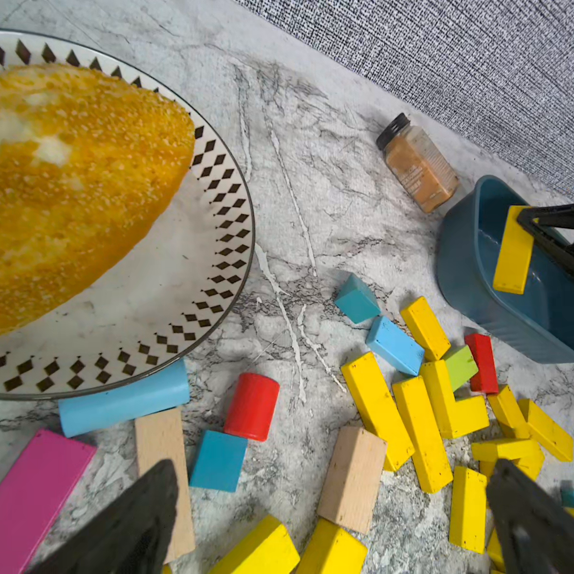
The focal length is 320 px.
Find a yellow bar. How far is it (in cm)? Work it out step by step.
Position in the image: (367, 385)
Edges: (362, 420), (395, 405)
Apparent size = √((395 − 362)² + (420 − 405)²) = 36 px
Real size ≈ 3.2 cm
Distance from the camera = focal length × real size / apparent size = 320 × 3.2 / 36 = 28.4 cm
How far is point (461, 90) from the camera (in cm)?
47.1
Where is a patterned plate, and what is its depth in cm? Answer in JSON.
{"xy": [163, 297], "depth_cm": 21.2}
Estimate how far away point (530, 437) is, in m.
0.359
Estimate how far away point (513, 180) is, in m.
0.548
